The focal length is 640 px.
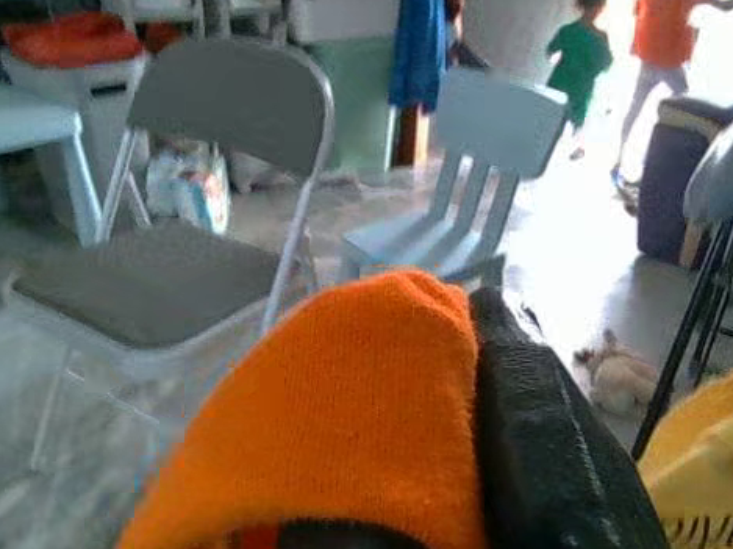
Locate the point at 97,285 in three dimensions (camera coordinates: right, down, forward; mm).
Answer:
(-397, 16, 955)

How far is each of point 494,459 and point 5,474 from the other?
4.245ft

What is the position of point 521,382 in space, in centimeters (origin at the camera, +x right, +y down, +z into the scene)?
(1.6, 1.1, 6.8)

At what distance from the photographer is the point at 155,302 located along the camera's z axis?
3.038 ft

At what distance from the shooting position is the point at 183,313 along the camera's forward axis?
908 millimetres

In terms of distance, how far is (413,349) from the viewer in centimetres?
6.8

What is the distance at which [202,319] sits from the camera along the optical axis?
35.28 inches

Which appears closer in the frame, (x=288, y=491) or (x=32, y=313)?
(x=288, y=491)

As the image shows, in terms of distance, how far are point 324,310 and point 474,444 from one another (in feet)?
0.07

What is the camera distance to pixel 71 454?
1.18m

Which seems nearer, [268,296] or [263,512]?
[263,512]

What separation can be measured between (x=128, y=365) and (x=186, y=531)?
827 mm

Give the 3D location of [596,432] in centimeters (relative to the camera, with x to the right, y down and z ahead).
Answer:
(2.3, 1.6, 6.3)

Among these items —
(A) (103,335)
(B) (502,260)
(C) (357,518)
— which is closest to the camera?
(C) (357,518)

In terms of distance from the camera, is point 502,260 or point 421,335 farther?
point 502,260

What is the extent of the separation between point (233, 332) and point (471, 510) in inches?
34.02

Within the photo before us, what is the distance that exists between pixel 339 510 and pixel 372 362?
0.63 inches

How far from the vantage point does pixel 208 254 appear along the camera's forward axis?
1049mm

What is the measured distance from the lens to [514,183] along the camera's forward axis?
1328 mm

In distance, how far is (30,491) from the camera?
110.1 cm

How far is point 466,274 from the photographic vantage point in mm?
1299

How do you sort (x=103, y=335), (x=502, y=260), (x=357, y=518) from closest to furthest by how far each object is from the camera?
(x=357, y=518) → (x=103, y=335) → (x=502, y=260)
